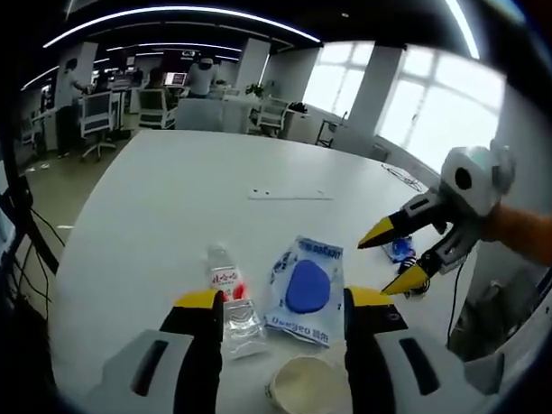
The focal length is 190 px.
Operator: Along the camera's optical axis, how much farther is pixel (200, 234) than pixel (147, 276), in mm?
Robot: 108 millimetres
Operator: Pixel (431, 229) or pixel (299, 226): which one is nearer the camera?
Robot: pixel (299, 226)
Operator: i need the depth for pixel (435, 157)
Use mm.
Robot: 1694 millimetres
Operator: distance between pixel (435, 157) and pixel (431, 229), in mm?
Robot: 1789 millimetres
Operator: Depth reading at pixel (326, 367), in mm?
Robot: 135 millimetres
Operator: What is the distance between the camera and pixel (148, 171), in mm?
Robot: 459 millimetres
